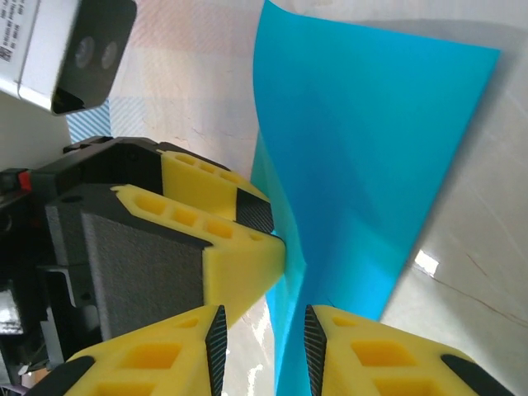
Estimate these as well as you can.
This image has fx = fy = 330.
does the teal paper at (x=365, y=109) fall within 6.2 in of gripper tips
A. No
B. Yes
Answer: B
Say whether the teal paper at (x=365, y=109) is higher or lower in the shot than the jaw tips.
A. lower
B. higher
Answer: B
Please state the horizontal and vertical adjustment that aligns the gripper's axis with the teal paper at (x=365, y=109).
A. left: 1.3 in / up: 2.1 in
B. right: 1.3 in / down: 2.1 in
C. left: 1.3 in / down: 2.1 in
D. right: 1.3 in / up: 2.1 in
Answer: D
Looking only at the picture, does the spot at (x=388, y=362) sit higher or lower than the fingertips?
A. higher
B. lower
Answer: B
